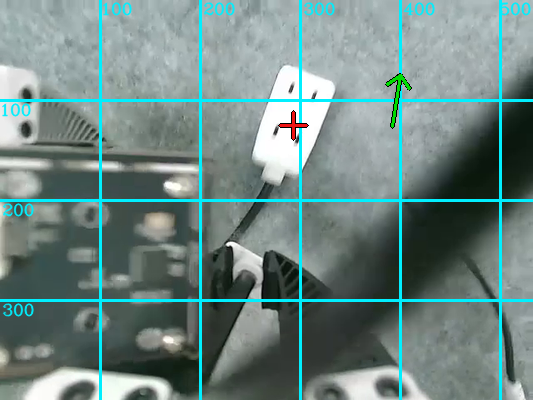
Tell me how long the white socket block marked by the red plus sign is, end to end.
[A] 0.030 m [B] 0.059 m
[B]
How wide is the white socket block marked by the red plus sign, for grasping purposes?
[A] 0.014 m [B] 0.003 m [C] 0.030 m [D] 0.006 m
[C]
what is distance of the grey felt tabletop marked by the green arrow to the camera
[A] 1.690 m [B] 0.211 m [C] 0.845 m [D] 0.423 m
[B]
